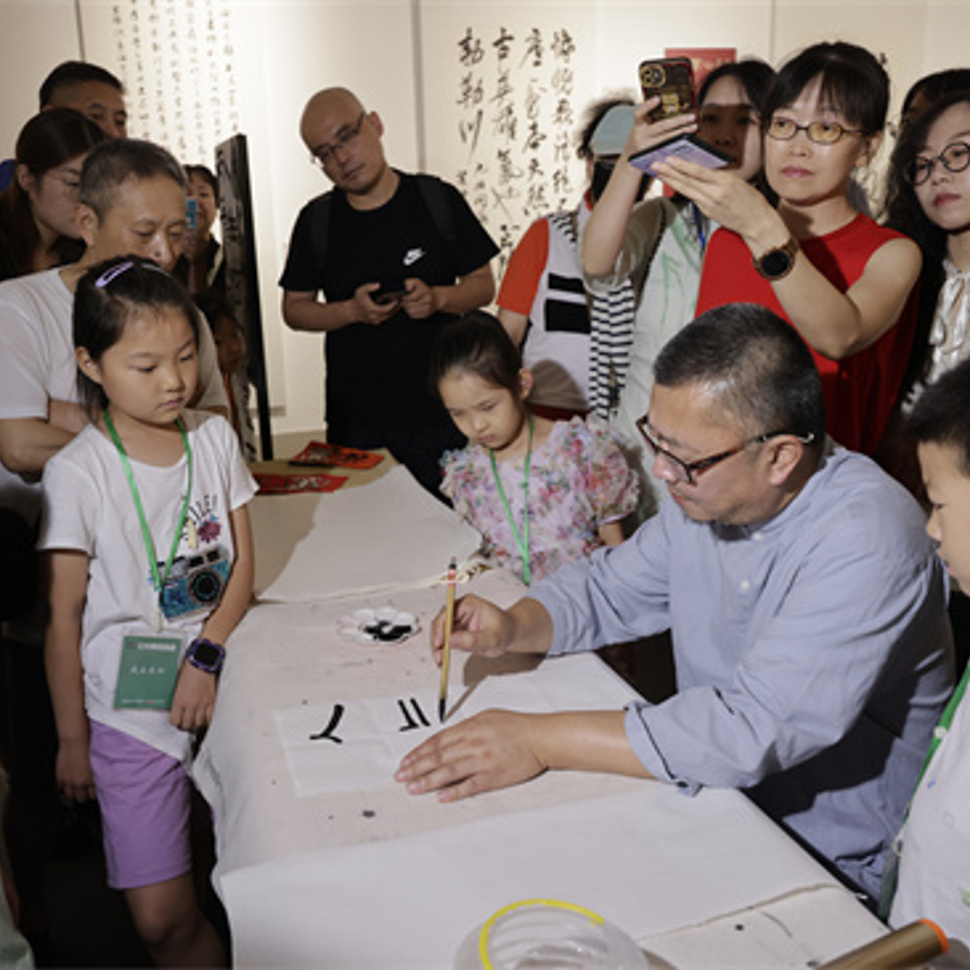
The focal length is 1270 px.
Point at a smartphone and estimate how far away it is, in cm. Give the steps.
Position in the image: (679, 152)
Endpoints: (629, 157), (730, 160)
Apparent size = √((730 − 629)² + (160 − 157)²) = 101 px
Actual size ≈ 13.3 cm
Depth = focal length × actual size / apparent size = 1270 × 13.3 / 101 = 167.2 cm
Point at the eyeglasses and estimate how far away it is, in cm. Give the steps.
Position in the image: (703, 465)
Endpoints: (655, 454), (814, 438)
Apparent size = √((814 − 655)² + (454 − 438)²) = 160 px
Actual size ≈ 16.3 cm
Depth = focal length × actual size / apparent size = 1270 × 16.3 / 160 = 129.4 cm
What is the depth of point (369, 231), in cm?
260.9
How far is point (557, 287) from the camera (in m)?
2.342
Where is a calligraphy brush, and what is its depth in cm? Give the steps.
Position in the image: (446, 645)
Endpoints: (441, 722), (454, 557)
Apparent size = √((454 − 441)² + (722 − 557)²) = 166 px
Actual size ≈ 17.9 cm
Depth = focal length × actual size / apparent size = 1270 × 17.9 / 166 = 136.9 cm
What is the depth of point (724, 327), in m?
1.283
